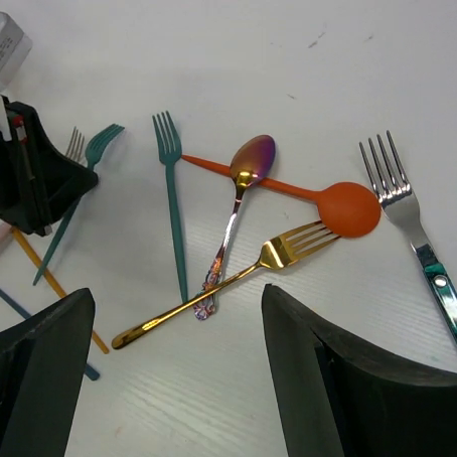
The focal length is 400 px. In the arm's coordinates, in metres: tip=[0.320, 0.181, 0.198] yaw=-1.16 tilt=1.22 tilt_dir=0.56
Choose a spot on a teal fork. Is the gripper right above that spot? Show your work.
Teal fork: pixel (99, 143)
Spot straight below the gripper: (275, 334)
Gap right in the image ~ -0.158 m
Gap up in the image ~ 0.194 m
Image right, in the arm's axes = (cos(yaw), sin(yaw)) = (cos(-1.16), sin(-1.16)) = (0.399, -0.917)
Image up, in the arm's axes = (-sin(yaw), cos(yaw)) = (0.917, 0.399)
Move = gap right * image right + gap up * image up = -0.158 * (0.399, -0.917) + 0.194 * (0.917, 0.399) = (0.115, 0.222) m
Goal = tip + move = (0.320, 0.181) + (0.115, 0.222) = (0.435, 0.403) m
Distance to move = sqrt(0.115**2 + 0.222**2) = 0.250 m
Lined up (within 0.02 m)? 0.250 >= 0.02, so no
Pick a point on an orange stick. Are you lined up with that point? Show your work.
Orange stick: pixel (26, 246)
Spot straight below the gripper: (275, 334)
Gap right in the image ~ -0.246 m
Gap up in the image ~ 0.101 m
Image right, in the arm's axes = (cos(yaw), sin(yaw)) = (cos(-1.16), sin(-1.16)) = (0.399, -0.917)
Image up, in the arm's axes = (-sin(yaw), cos(yaw)) = (0.917, 0.399)
Move = gap right * image right + gap up * image up = -0.246 * (0.399, -0.917) + 0.101 * (0.917, 0.399) = (-0.006, 0.266) m
Goal = tip + move = (0.320, 0.181) + (-0.006, 0.266) = (0.314, 0.447) m
Distance to move = sqrt((-0.006)**2 + 0.266**2) = 0.266 m
Lined up (within 0.02 m)? 0.266 >= 0.02, so no
